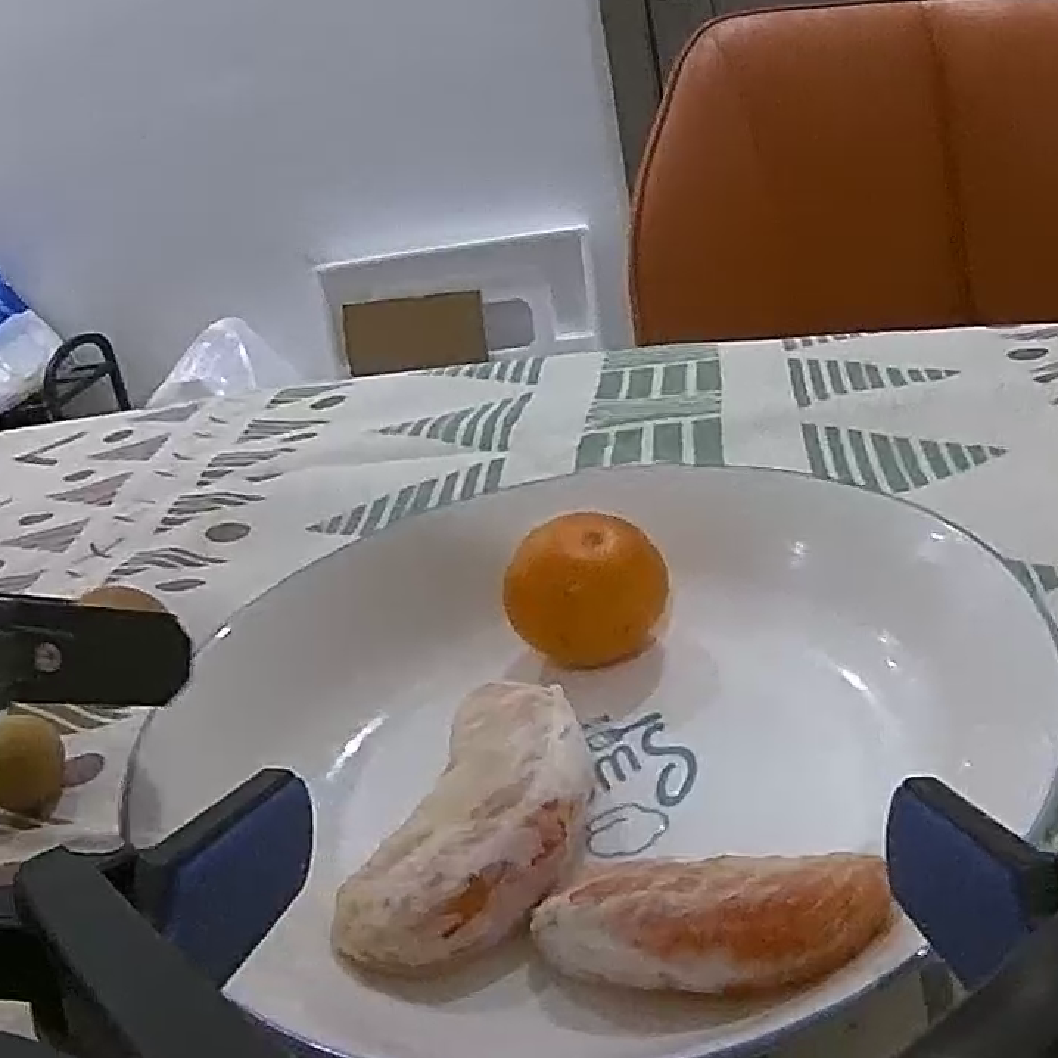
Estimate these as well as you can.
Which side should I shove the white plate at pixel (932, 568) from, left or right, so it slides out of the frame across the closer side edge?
left

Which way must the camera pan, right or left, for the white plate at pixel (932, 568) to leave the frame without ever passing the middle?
left

